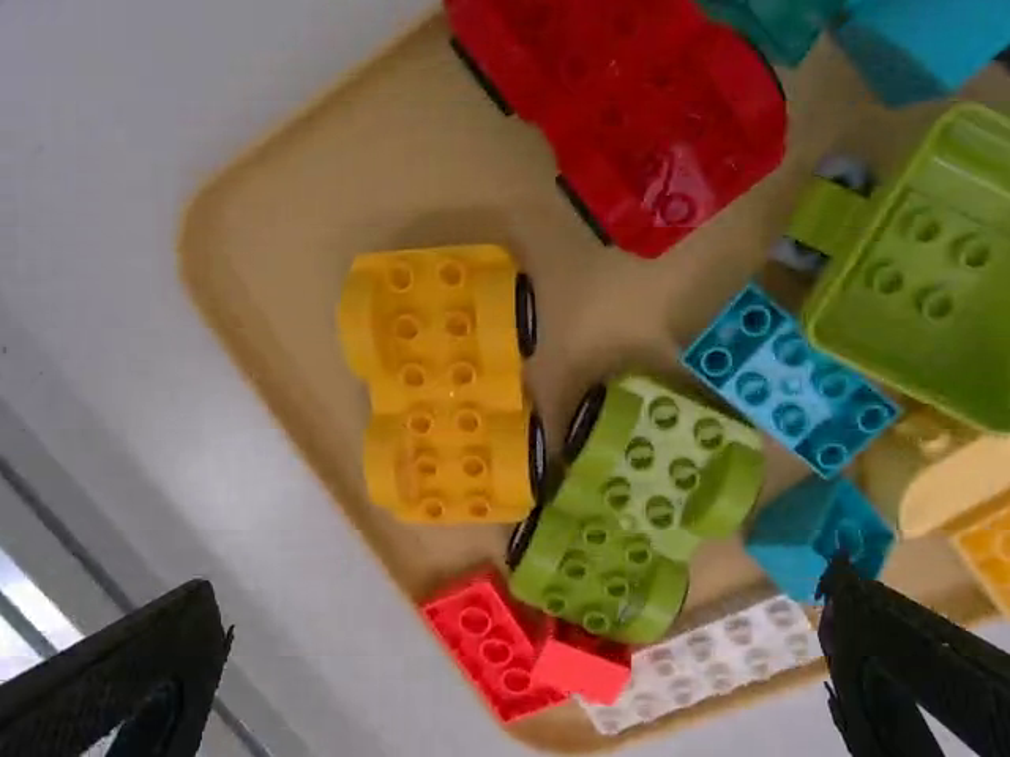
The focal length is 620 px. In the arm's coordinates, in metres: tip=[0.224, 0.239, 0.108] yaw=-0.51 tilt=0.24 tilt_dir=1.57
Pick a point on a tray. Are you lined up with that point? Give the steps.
Tray: pixel (253, 237)
Going straight down, the gripper lands at: (563, 390)
Gap right in the picture ≈ -0.110 m
Gap up in the picture ≈ 0.054 m
Picture right, in the arm's axes = (cos(yaw), sin(yaw)) = (cos(-0.51), sin(-0.51)) = (0.873, -0.488)
Picture up, in the arm's axes = (-sin(yaw), cos(yaw)) = (0.488, 0.873)
Move = gap right × picture right + gap up × picture up = -0.110 × (0.873, -0.488) + 0.054 × (0.488, 0.873) = (-0.070, 0.101) m
Goal = tip + move = (0.224, 0.239) + (-0.070, 0.101) = (0.154, 0.340) m
Distance to move = √((-0.070)² + 0.101²) = 0.123 m
Lined up (within 0.02 m)? 0.123 ≥ 0.02, so no
